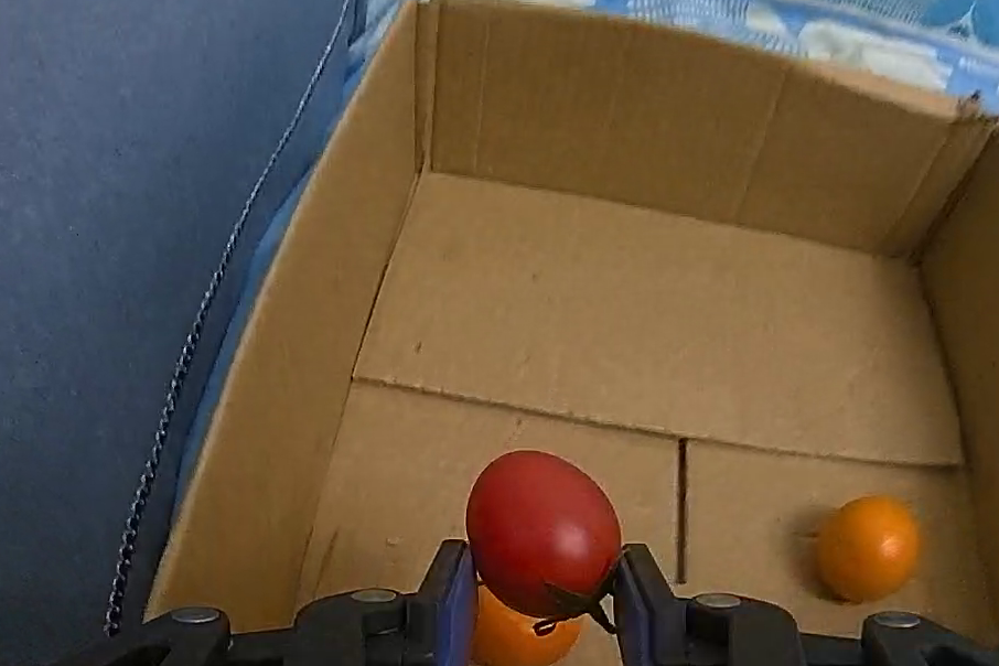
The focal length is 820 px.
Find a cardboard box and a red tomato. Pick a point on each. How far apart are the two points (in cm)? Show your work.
Cardboard box: at (765, 290), depth ≈ 38.0 cm
Red tomato: at (545, 524), depth ≈ 13.9 cm
Gap across the image ≈ 12.1 cm
Depth gap = 38.0 - 13.9 = 24.1 cm
Distance = sqrt(gap across the image^2 + depth gap^2) = sqrt(12.1^2 + 24.1^2) = 27.0 cm
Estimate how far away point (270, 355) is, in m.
0.222
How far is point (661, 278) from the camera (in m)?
0.376
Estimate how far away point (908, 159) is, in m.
0.356
